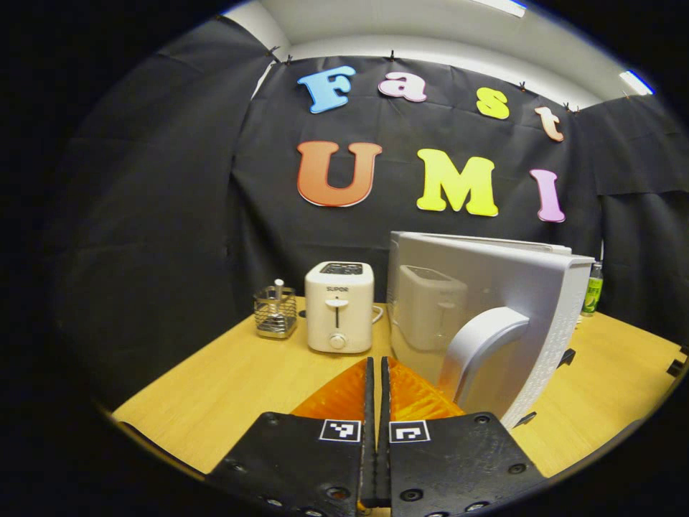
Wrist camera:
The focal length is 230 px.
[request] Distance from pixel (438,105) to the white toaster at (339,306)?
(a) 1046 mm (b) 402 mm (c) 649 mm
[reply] (a) 1046 mm
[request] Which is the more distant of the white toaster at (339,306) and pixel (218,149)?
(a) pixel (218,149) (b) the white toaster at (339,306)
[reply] (a) pixel (218,149)
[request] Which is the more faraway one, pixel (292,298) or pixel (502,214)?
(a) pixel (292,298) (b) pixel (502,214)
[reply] (b) pixel (502,214)
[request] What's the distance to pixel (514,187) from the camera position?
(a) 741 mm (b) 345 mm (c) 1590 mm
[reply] (a) 741 mm
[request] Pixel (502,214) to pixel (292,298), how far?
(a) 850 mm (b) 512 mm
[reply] (a) 850 mm
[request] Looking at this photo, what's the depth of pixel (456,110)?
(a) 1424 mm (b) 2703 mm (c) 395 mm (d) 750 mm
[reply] (d) 750 mm
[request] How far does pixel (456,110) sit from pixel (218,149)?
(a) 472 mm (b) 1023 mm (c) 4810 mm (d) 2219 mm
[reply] (b) 1023 mm
